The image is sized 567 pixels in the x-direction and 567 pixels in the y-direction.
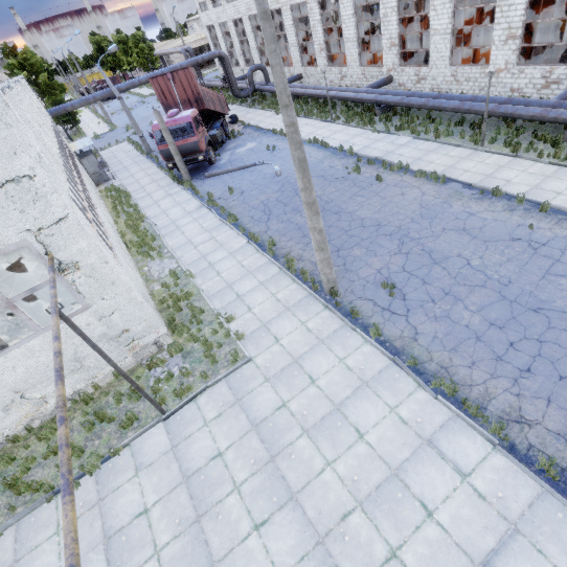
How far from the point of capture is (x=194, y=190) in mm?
21187

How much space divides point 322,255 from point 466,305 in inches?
181

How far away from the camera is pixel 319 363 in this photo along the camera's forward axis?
382 inches

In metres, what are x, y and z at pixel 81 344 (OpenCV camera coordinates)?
(-6.07, 1.85, 10.49)

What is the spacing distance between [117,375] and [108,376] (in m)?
0.31

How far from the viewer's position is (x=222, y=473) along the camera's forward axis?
26.9 feet

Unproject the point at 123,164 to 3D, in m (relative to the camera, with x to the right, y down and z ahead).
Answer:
(-14.30, -10.71, 31.30)

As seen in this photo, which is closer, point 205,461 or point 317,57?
point 205,461

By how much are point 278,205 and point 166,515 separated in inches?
545

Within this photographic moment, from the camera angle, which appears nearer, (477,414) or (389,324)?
(477,414)

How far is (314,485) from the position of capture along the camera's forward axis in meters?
7.38

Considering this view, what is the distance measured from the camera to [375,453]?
7.50 m

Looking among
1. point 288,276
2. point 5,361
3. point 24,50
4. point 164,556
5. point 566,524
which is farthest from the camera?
point 24,50

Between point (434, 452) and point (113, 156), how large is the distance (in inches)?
1488

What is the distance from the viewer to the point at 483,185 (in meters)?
13.8

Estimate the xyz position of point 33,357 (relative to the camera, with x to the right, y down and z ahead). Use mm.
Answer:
(-7058, 2104, 9961)

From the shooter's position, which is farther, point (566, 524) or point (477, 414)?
point (477, 414)

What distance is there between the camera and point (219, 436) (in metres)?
8.92

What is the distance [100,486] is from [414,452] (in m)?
7.89

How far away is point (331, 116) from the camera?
1007 inches

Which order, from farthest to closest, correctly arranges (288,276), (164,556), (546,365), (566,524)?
1. (288,276)
2. (546,365)
3. (164,556)
4. (566,524)

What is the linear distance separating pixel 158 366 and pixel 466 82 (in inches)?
987

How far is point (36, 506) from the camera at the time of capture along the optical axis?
888cm
